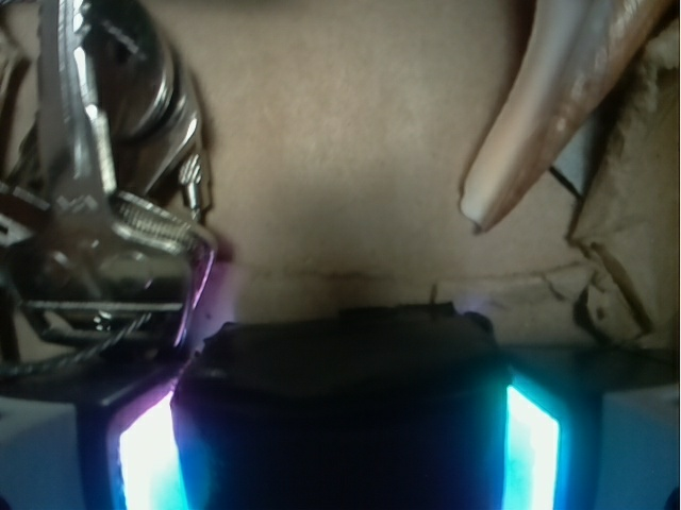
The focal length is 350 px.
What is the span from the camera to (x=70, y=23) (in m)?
0.04

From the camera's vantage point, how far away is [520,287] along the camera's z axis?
0.189 feet

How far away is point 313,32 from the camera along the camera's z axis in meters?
0.05

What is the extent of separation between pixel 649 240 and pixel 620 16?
37mm

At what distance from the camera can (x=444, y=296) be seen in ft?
0.19

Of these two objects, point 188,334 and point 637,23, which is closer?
point 637,23

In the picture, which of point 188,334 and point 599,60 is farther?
point 188,334

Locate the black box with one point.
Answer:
[341, 367]

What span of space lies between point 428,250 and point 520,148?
20 millimetres

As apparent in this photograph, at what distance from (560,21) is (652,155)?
0.03 metres

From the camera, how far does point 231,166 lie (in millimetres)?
57

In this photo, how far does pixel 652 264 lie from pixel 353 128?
0.183 feet

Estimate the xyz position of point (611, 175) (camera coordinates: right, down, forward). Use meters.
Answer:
(0.044, -0.013, 0.050)

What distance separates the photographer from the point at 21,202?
0.05 metres

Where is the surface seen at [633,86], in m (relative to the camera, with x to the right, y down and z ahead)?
(0.042, -0.024, 0.043)

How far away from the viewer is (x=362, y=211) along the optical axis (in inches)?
2.24

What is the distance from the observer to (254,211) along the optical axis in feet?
0.19
